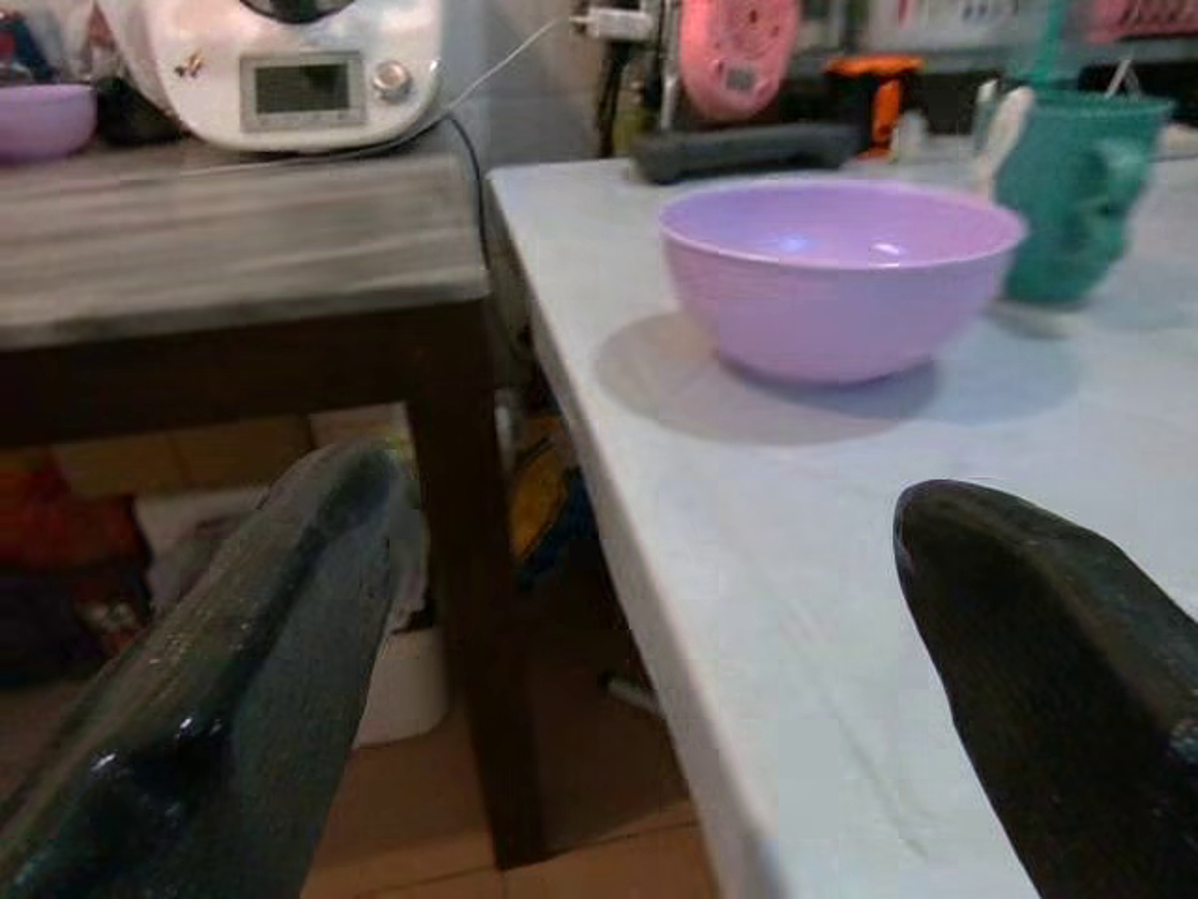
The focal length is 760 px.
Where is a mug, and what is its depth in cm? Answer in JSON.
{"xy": [1079, 163], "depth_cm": 33.5}
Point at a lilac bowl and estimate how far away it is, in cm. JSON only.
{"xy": [817, 280], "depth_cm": 25.5}
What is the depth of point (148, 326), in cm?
42.7
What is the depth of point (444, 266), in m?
0.47
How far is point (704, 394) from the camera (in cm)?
31.8
